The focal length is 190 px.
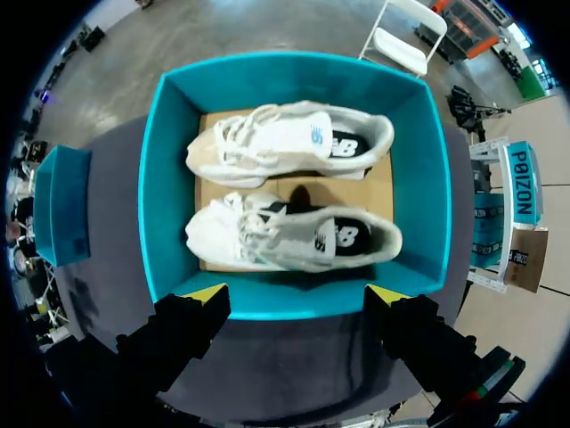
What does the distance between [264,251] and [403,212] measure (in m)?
0.239

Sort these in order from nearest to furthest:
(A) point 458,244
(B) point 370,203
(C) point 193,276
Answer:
(C) point 193,276 → (B) point 370,203 → (A) point 458,244

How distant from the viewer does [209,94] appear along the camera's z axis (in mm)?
215

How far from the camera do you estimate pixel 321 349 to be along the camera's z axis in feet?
1.069

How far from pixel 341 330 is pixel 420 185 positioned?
1.003 feet

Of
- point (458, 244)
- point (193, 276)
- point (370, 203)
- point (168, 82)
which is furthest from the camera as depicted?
point (458, 244)

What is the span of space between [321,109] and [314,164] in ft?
0.246

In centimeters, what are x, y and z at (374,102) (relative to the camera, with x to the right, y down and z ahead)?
(13.2, -19.9, 25.7)

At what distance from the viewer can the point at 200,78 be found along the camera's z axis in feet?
0.561

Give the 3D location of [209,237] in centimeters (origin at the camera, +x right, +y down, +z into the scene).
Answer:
(-11.5, 2.4, 22.6)

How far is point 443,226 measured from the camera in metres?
0.193

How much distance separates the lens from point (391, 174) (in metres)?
0.312

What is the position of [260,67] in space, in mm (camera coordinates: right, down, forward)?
(-46, -190, 174)

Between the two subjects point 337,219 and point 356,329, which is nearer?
point 337,219

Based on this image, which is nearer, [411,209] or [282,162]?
[282,162]

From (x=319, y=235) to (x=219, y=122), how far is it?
18.4 cm

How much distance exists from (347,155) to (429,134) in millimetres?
132

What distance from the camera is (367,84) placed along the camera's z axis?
0.206 meters

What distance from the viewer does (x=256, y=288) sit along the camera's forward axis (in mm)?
231

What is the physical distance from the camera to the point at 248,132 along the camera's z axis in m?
0.202

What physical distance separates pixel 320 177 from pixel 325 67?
175 mm

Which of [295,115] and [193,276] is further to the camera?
[193,276]

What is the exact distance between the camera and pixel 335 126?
0.252m
